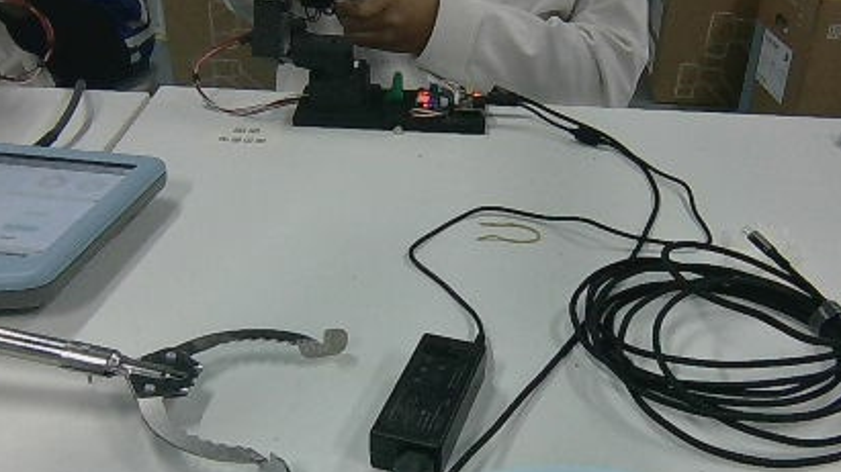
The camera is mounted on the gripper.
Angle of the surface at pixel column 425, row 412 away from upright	89°
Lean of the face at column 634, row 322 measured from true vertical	87°
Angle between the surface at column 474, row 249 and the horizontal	0°
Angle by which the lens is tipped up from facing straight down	59°
